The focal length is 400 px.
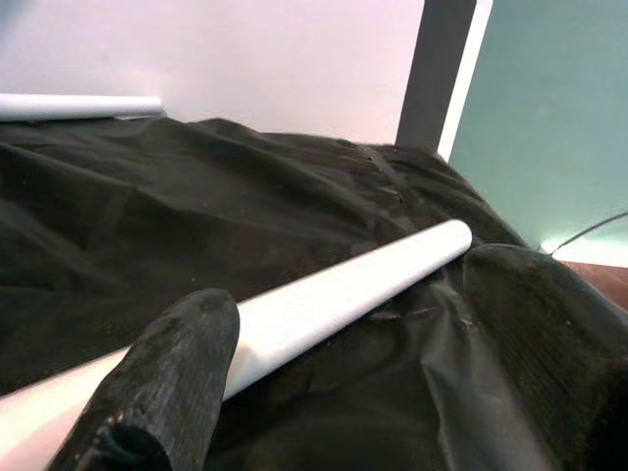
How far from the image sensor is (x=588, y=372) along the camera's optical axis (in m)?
0.061

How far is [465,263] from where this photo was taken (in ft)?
0.343

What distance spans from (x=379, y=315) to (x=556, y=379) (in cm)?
9.7

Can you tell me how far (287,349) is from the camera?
0.127m

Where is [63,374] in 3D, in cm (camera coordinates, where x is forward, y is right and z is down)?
(10.6, -6.7, 3.9)

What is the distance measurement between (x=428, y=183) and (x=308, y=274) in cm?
12.8

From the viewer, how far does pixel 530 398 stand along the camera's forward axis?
2.92 inches

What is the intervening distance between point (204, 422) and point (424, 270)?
12.2cm

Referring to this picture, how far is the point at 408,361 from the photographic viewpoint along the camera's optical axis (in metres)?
0.138

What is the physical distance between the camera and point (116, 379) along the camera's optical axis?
62 millimetres

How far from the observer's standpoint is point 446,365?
0.135m

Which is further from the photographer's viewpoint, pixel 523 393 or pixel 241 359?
pixel 241 359

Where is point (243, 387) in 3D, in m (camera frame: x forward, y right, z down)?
(0.119, -0.021, 0.047)

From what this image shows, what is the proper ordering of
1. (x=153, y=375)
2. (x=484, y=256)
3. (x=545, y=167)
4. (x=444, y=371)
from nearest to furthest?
1. (x=153, y=375)
2. (x=484, y=256)
3. (x=444, y=371)
4. (x=545, y=167)

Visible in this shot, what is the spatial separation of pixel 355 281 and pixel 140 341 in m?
0.098

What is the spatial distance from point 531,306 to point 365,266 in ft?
0.304

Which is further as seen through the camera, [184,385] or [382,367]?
[382,367]

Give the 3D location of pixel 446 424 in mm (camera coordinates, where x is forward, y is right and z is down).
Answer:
(117, 39, 57)

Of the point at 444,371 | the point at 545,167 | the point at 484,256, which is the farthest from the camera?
the point at 545,167

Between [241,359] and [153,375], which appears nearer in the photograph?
[153,375]

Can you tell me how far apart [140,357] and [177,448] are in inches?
0.61

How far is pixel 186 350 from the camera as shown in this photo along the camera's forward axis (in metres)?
0.071

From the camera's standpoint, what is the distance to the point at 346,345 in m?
0.146
